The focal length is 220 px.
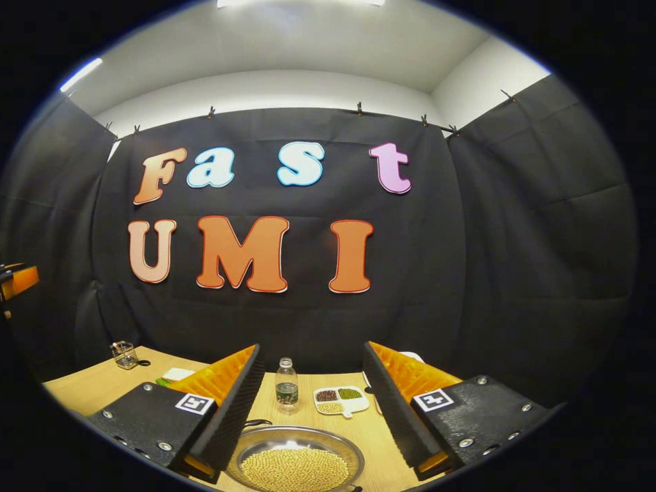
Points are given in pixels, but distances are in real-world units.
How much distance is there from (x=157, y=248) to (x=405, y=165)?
45.95 inches

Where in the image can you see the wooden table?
(90, 386)

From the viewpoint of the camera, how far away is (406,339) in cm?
79.3

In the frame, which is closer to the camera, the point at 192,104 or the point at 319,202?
the point at 319,202

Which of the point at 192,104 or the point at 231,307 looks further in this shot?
the point at 192,104

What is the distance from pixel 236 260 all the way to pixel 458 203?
1.021 metres

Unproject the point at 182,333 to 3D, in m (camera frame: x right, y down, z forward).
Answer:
(-0.593, 0.412, 0.686)

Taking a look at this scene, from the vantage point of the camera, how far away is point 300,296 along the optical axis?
76.8 centimetres

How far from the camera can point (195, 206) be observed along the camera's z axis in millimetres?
757

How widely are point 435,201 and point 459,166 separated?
32.0 centimetres

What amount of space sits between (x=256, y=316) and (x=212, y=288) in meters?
0.209

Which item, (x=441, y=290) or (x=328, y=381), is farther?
(x=441, y=290)

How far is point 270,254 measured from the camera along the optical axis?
76.4 cm

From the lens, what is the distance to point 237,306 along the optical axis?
0.731m

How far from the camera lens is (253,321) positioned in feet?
2.410

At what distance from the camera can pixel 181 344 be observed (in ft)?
2.228

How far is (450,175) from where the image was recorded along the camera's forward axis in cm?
92.1

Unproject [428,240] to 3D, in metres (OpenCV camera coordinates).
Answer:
(0.426, -0.030, 0.853)
